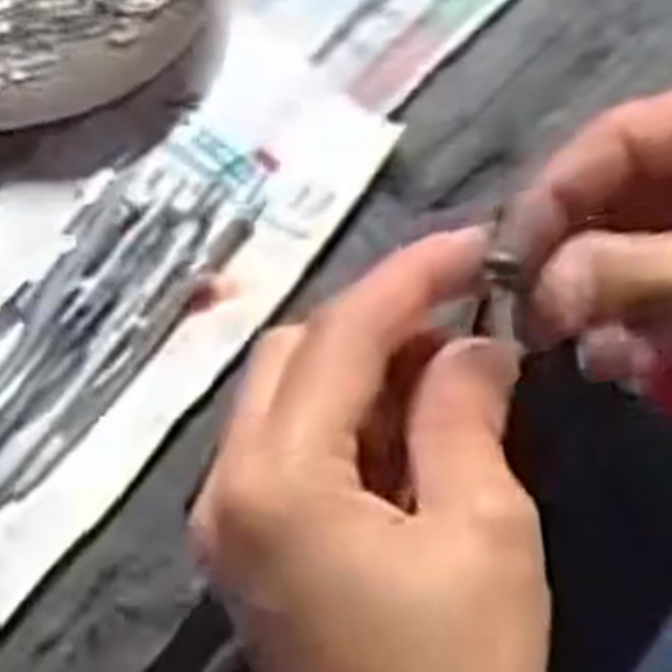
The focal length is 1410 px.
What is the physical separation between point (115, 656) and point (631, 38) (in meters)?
0.227

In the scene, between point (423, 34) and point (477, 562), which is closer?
point (477, 562)

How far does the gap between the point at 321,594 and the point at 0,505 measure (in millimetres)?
112

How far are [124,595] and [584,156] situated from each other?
0.142m

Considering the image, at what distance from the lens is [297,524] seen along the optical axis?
260 mm

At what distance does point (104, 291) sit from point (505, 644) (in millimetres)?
144

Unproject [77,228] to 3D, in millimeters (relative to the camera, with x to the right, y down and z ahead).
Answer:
(-66, -28, 360)

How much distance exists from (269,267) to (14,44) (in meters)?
0.092

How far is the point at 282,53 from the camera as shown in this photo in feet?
1.273

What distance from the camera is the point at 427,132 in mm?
389

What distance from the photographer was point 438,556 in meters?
0.265

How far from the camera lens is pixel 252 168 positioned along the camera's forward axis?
38.0 cm

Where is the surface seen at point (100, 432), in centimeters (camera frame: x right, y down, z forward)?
(-5.8, 2.4, 34.4)

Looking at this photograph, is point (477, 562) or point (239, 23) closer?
point (477, 562)

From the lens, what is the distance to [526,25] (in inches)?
16.15

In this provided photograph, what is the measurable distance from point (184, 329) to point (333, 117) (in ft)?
0.247

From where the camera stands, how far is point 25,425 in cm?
34.0

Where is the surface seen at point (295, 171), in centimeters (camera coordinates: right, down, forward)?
(-1.1, -4.4, 38.3)

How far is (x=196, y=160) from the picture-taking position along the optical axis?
379mm

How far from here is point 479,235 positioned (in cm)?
31.0
